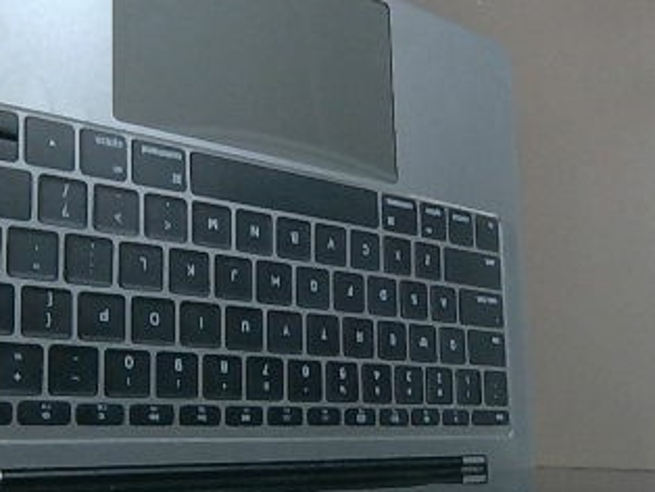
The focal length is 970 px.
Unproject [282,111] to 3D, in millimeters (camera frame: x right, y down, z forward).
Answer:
(-18, -54, 398)

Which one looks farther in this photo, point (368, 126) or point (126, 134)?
point (368, 126)

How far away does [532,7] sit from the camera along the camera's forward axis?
540 mm

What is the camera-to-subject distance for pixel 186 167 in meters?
0.36

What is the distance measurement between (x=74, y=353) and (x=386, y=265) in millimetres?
148

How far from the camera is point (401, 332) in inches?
16.35

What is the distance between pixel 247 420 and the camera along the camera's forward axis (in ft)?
1.17

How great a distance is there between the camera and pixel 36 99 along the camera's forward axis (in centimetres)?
33.2

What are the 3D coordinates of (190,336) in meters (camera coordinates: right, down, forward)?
(-0.049, 0.033, 0.349)

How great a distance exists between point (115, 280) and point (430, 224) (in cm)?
16.0

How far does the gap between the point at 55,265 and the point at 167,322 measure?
44 mm

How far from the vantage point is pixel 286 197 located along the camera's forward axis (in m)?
0.39

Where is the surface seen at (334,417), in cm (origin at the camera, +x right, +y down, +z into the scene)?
(0.3, 6.9, 38.3)

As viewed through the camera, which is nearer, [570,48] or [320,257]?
[320,257]

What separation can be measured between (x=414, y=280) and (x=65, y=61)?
0.17 m

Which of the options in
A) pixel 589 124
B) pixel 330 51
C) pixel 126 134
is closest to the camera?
pixel 126 134

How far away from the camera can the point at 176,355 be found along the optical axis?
1.128 feet

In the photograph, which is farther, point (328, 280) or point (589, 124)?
point (589, 124)

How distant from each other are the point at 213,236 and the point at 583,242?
0.25 meters

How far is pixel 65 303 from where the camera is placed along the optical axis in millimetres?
322

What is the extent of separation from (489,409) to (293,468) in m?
0.12

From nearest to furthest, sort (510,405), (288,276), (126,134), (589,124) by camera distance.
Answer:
(126,134), (288,276), (510,405), (589,124)

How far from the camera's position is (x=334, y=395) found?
0.39m
